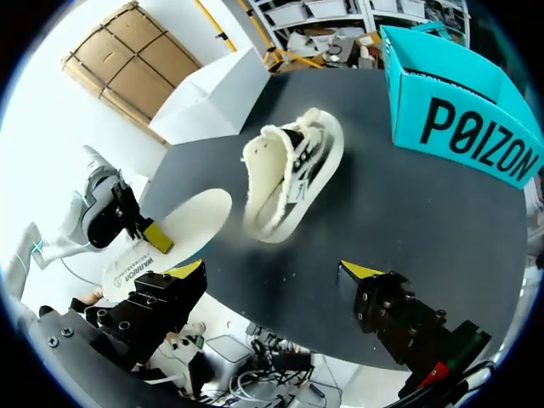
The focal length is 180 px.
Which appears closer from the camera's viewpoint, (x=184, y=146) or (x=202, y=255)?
(x=202, y=255)

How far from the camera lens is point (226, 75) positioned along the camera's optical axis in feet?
1.188

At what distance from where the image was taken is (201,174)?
453mm

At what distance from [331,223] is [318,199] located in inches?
1.85

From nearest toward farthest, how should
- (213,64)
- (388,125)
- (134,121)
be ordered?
(388,125) < (213,64) < (134,121)

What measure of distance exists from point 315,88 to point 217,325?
1.425 meters

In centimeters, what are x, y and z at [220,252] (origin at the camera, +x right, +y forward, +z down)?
(-10.5, 33.5, 10.0)

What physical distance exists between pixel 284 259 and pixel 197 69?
1.736m

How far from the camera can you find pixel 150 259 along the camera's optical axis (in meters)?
0.183

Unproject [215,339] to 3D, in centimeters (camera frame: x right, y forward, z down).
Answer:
(-33.5, 77.2, 79.5)

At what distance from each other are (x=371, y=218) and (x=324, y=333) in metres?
0.189

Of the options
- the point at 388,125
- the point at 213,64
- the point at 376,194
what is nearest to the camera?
the point at 376,194

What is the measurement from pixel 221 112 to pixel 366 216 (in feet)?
1.262

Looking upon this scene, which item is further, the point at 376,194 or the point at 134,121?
the point at 134,121

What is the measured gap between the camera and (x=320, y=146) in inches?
10.26

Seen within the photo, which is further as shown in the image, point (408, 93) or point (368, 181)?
point (368, 181)

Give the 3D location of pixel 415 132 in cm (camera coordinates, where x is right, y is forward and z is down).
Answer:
(23.1, 20.8, -11.4)

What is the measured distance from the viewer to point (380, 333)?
2.06 inches

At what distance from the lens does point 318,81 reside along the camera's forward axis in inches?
16.46

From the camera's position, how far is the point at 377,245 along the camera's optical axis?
226 mm

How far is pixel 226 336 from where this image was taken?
0.854m

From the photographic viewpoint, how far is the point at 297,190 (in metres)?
0.250

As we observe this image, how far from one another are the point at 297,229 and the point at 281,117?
0.283 meters
